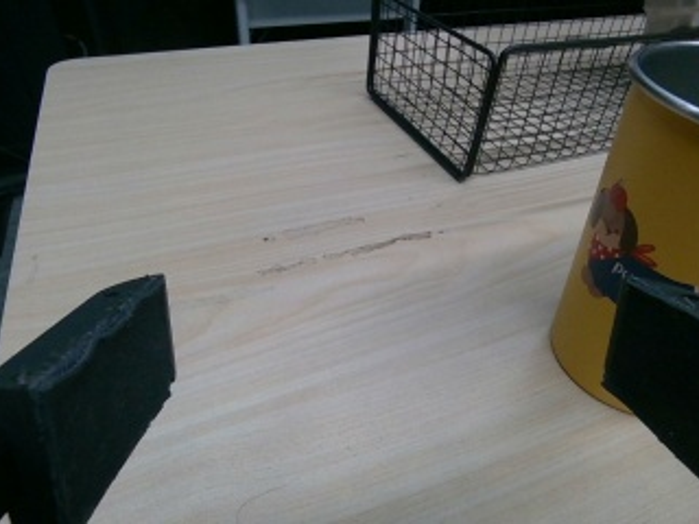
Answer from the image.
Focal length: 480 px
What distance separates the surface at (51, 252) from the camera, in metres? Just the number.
0.237

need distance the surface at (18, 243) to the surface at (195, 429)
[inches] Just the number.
6.0

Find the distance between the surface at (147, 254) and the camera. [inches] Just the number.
9.4

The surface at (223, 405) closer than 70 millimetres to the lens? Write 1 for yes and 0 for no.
0

